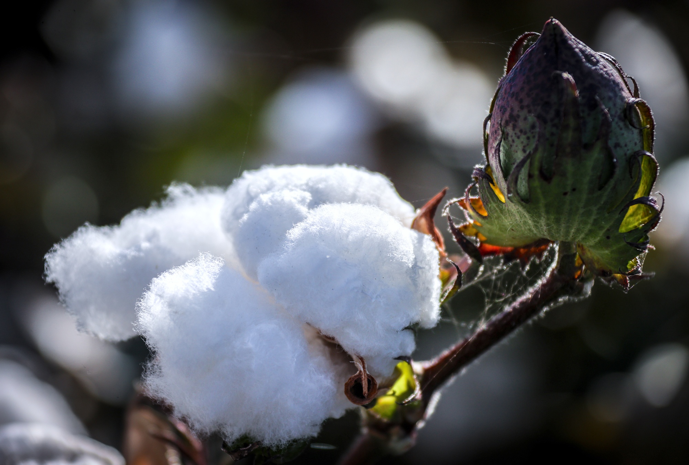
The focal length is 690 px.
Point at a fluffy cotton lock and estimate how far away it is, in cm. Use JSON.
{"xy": [235, 357], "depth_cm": 11.7}
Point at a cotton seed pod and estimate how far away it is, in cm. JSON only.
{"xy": [566, 157], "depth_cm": 11.6}
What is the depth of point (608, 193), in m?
0.119
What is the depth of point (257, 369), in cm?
11.6
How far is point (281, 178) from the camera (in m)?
0.137
